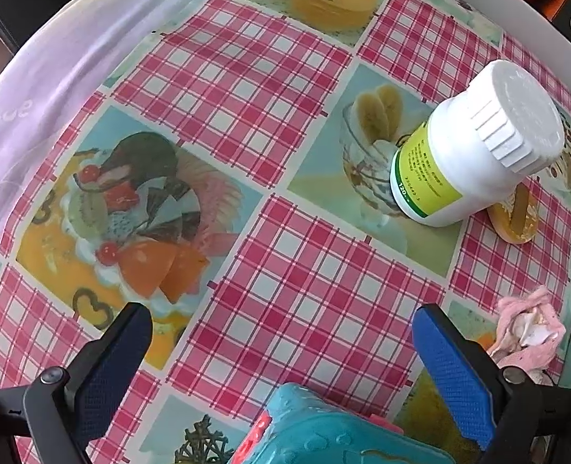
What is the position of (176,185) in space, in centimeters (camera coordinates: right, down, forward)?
(-6.0, -2.6, 17.4)

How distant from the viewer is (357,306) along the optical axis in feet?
0.575

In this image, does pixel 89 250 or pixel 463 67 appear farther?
pixel 463 67

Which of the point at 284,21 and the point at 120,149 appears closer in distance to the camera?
the point at 120,149

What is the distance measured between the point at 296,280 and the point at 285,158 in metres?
0.071

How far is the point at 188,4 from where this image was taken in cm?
20.2

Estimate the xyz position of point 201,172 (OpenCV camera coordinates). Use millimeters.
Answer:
(-47, -33, 179)

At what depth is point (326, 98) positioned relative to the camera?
20.0 centimetres

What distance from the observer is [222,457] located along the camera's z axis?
149mm

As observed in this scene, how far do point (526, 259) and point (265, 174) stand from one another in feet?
0.653

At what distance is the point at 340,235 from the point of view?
18.3 centimetres

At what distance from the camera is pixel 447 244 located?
0.627 feet

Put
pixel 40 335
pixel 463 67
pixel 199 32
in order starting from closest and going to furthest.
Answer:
pixel 40 335 < pixel 199 32 < pixel 463 67

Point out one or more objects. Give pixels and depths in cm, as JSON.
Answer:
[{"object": "worktop", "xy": [282, 275], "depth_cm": 17.5}]

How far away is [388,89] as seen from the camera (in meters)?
0.209

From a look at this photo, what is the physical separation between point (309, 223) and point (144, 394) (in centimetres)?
13.3

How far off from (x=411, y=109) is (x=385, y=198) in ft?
0.243

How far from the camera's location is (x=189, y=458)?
14.6 cm
